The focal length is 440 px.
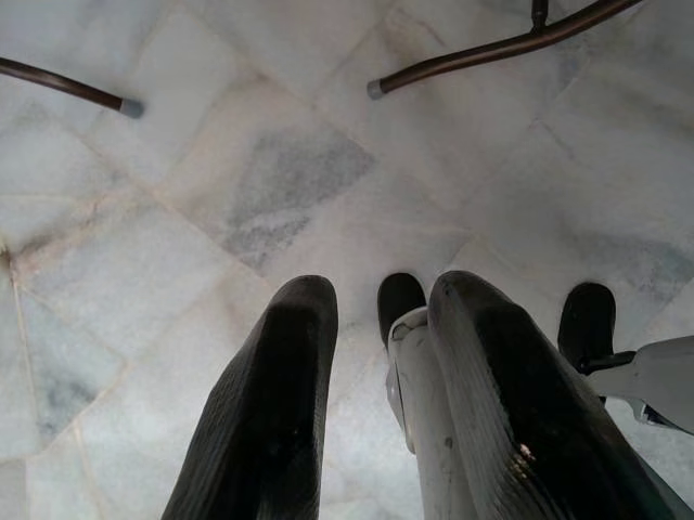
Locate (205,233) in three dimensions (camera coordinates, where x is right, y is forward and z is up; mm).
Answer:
(-224, 684, 39)

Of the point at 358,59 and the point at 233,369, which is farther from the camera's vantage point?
the point at 358,59

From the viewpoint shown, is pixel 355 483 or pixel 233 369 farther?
pixel 355 483

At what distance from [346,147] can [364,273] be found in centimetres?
19.2

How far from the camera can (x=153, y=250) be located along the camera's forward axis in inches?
27.15

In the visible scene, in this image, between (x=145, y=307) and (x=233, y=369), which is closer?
(x=233, y=369)

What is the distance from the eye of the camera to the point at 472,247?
664mm

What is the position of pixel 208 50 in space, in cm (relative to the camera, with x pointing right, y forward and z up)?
(-22.5, 70.0, 32.7)

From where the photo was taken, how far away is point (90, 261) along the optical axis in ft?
2.286

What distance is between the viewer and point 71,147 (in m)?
0.707

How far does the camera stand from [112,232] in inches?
27.39

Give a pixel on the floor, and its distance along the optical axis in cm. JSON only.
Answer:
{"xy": [217, 163], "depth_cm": 68.8}

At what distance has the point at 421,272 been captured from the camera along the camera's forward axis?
66.6 centimetres

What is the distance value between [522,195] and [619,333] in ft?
0.812

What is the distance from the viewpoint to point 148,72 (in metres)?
0.704

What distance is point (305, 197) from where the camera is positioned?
0.678 meters

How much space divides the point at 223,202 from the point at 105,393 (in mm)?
348

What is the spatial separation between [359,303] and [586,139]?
417mm
